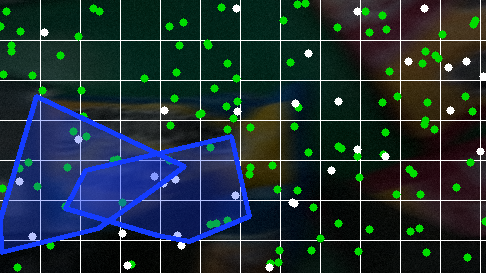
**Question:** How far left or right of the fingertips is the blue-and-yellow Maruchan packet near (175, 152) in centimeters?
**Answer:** 3.8 cm to the left

